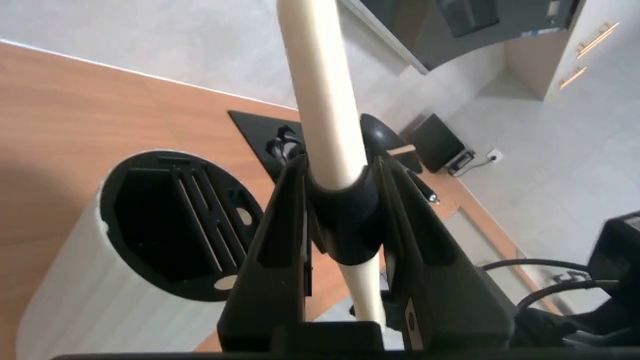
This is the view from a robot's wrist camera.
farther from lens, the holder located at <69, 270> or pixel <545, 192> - pixel <545, 192>
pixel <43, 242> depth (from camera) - 336mm
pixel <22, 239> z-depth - 324mm
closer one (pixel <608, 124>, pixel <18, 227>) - pixel <18, 227>
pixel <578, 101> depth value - 1688mm
